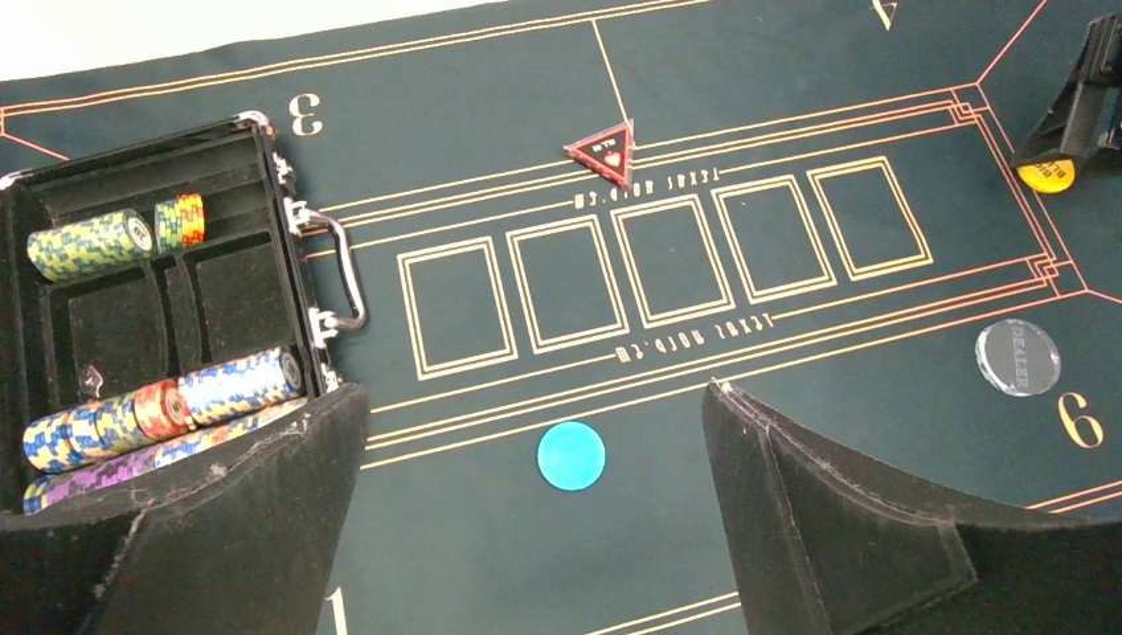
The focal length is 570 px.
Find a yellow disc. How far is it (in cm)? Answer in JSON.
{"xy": [1049, 177], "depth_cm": 51.4}
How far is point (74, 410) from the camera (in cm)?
38.8
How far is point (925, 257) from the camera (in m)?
0.492
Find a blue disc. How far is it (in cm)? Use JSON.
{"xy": [570, 449], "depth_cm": 43.3}
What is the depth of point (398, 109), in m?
0.517
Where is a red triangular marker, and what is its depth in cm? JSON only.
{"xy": [601, 151], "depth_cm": 50.4}
